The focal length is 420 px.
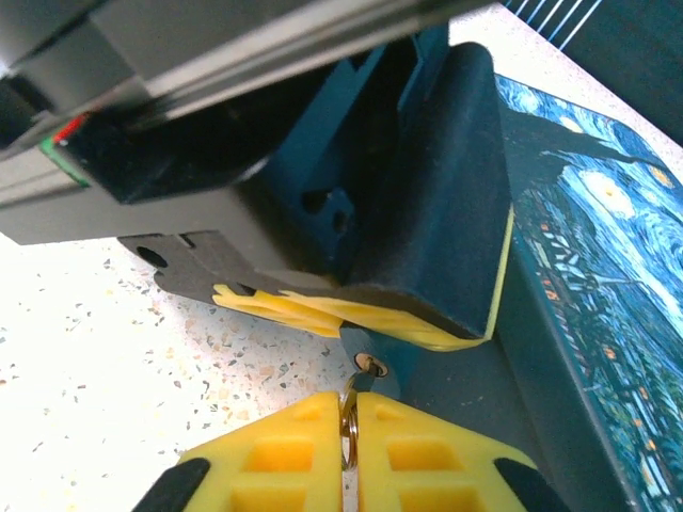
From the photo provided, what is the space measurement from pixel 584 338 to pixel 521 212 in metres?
0.040

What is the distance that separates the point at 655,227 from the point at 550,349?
8.4cm

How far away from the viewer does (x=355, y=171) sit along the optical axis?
59 mm

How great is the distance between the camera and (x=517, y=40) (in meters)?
0.461

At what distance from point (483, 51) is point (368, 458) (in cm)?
7.5

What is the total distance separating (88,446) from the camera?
11.4 centimetres

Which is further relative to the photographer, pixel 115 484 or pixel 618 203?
pixel 618 203

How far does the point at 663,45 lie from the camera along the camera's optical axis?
0.448 meters

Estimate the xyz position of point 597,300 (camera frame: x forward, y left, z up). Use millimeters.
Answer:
(114, -70, -11)

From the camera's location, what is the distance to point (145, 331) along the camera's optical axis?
5.43 inches

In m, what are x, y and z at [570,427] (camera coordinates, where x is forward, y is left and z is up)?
(0.097, -0.053, -0.039)

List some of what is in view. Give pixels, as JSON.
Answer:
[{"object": "key", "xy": [349, 412]}]

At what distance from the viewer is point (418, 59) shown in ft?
0.211

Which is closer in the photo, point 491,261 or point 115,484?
point 491,261

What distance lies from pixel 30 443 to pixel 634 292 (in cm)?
17.4

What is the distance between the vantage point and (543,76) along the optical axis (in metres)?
0.425

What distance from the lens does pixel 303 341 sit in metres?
0.157

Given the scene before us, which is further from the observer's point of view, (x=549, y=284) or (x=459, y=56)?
(x=549, y=284)
